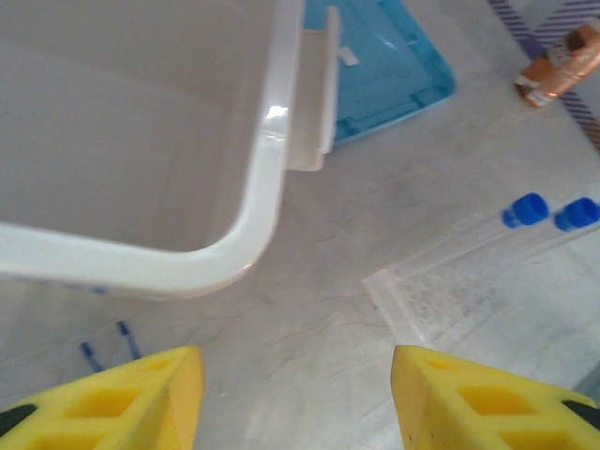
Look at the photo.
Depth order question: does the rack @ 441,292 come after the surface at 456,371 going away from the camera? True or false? true
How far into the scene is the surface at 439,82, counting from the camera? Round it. 45 cm
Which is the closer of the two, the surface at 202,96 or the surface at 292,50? the surface at 292,50
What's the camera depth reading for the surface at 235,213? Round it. 13 cm
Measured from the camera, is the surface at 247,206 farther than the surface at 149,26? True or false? false
